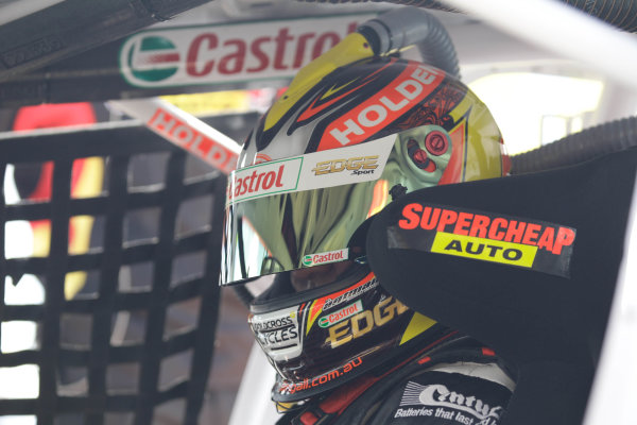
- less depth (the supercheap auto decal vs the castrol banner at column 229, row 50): the supercheap auto decal
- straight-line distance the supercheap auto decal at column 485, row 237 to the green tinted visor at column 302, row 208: 20.4 cm
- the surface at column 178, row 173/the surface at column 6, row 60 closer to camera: the surface at column 6, row 60
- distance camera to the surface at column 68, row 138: 145.5 cm
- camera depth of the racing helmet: 111.1 cm
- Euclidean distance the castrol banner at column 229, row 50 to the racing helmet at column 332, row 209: 31.3 cm
